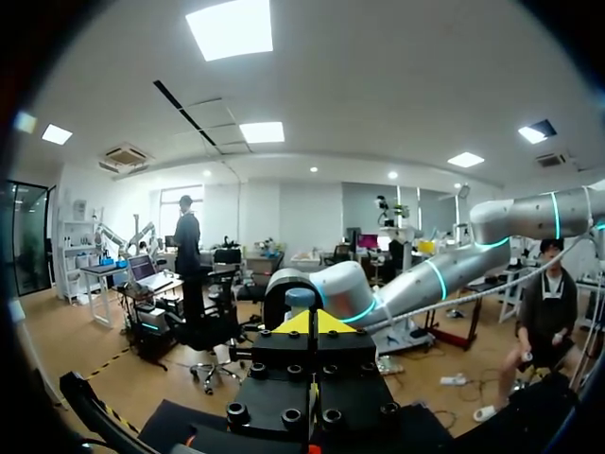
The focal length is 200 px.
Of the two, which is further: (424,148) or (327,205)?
(327,205)

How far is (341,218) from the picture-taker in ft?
16.689

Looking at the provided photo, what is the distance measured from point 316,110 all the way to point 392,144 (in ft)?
5.029

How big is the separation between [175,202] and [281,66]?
4.904 m

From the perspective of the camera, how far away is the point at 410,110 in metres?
1.850

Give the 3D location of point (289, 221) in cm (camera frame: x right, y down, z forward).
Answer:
(-54.1, -36.0, 485.4)

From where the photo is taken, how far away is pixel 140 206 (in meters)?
3.979

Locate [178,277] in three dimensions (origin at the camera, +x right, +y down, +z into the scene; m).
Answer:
(-1.307, 0.400, 1.619)

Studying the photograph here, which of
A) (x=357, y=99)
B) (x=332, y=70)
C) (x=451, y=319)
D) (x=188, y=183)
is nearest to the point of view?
(x=332, y=70)

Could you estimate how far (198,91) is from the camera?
1.389 m

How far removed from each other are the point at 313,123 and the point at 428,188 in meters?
4.367

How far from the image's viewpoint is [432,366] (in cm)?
129.7

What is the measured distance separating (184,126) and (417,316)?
4176mm

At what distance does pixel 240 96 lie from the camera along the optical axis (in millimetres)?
1673

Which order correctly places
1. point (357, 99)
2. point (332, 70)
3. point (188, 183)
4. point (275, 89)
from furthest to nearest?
point (188, 183), point (357, 99), point (275, 89), point (332, 70)

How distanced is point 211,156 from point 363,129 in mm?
2662

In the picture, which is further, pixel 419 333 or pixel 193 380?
pixel 419 333

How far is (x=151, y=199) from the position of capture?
14.584 feet

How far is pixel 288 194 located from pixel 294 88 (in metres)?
3.292

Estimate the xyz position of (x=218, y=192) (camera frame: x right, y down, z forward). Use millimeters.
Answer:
(-2352, -1115, 4602)

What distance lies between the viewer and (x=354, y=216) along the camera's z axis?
519.0 centimetres

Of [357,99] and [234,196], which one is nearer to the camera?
[357,99]

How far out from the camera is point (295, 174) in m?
4.408
